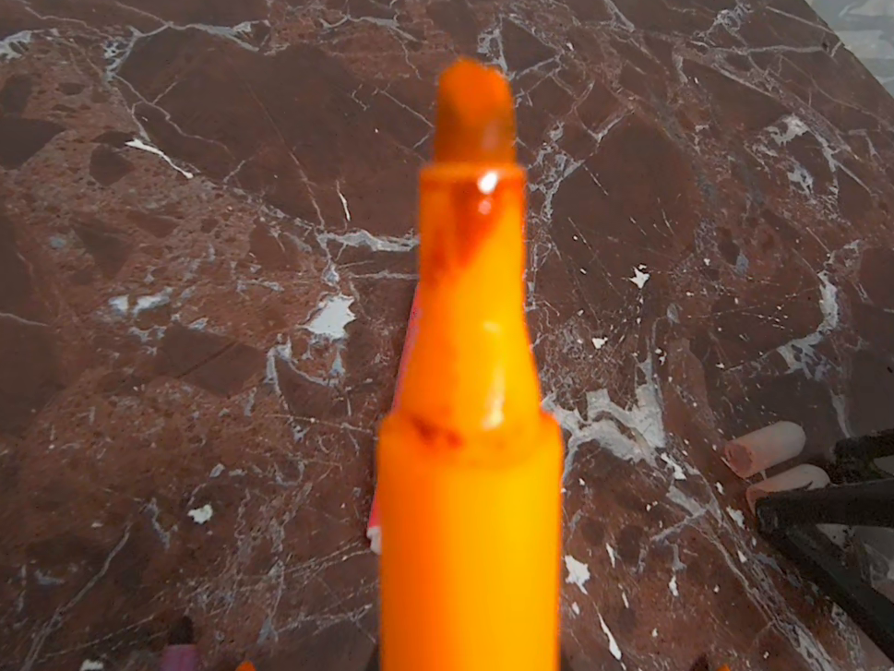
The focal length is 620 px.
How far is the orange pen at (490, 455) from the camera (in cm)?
5.4
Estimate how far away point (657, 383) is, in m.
0.28
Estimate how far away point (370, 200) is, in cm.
27.3
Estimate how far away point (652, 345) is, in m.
0.29
